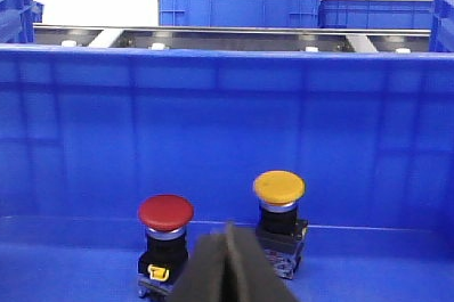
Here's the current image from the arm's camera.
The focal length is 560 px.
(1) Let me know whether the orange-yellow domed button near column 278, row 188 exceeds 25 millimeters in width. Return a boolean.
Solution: true
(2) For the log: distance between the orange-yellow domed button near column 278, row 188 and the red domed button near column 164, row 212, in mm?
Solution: 86
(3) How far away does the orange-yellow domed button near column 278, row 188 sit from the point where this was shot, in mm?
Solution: 416
